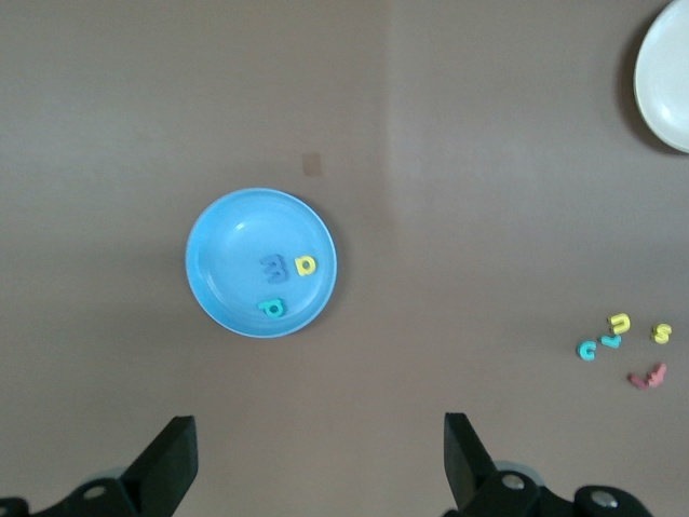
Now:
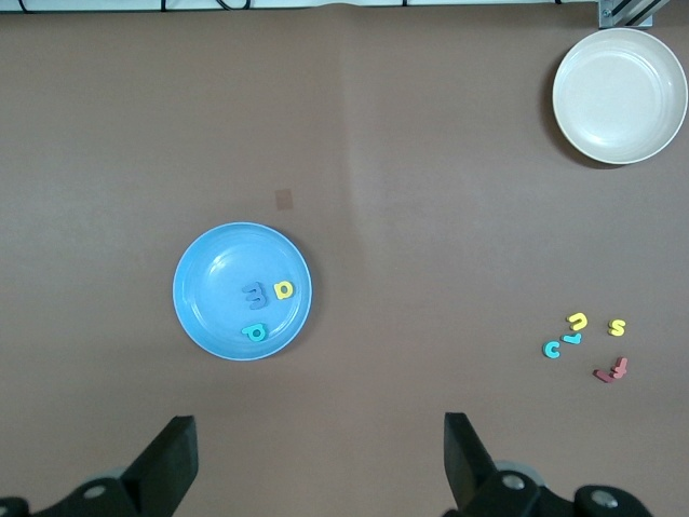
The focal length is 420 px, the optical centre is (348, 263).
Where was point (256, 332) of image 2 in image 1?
[273, 308]
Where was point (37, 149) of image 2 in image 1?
[35, 85]
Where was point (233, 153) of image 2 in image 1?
[258, 107]
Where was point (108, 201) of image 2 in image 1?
[116, 152]
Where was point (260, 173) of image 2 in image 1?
[287, 132]
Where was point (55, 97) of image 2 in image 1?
[54, 24]
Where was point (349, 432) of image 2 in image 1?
[363, 415]
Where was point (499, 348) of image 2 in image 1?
[531, 344]
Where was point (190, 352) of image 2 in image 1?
[202, 322]
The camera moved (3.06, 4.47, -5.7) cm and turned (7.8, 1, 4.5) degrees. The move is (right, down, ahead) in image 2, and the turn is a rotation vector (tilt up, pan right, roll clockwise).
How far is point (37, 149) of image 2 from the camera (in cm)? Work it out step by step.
Same point in image 1: (35, 85)
Lens distortion: small
Without the rotation = (35, 85) rotated by (-7.8, -1, -4.5) degrees = (27, 171)
Parallax in y = 171 - 149 = 22 px
Pixels from centre = 171 - 263 = -92 px
Depth = (focal length * move down - pixels from centre * move ahead) / parallax = (420 * 4.47 - (-92) * (-5.7)) / 22 = (1877.4 - 524.4) / 22 = 1353 / 22 = 61.5 cm
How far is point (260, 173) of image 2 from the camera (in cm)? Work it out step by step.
Same point in image 1: (287, 132)
Lens distortion: small
Without the rotation = (287, 132) rotated by (-7.8, -1, -4.5) degrees = (274, 197)
Parallax in y = 197 - 173 = 24 px
Pixels from centre = 197 - 263 = -66 px
Depth = (focal length * move down - pixels from centre * move ahead) / parallax = (420 * 4.47 - (-66) * (-5.7)) / 24 = (1877.4 - 376.2) / 24 = 1501.2 / 24 = 62.6 cm
